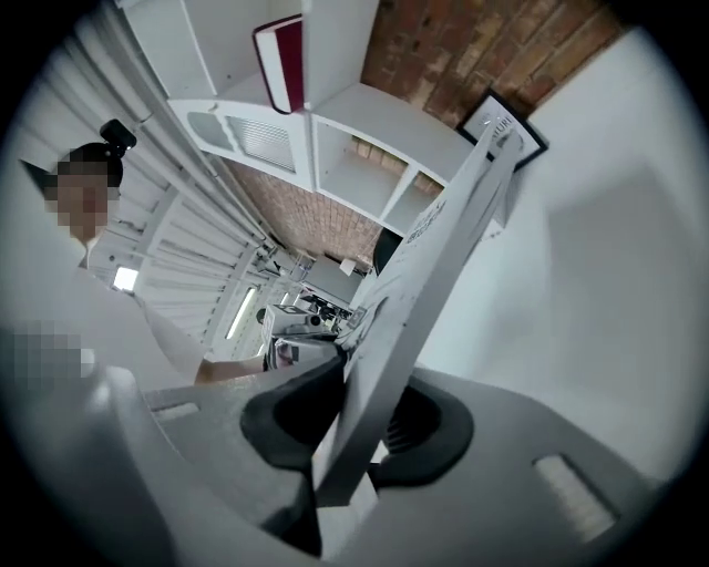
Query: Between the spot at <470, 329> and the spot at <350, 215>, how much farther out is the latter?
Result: Something like 3.0ft.
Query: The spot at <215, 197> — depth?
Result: The spot at <215, 197> sits about 4.3ft away.
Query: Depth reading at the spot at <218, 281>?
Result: Somewhere near 7.9ft.
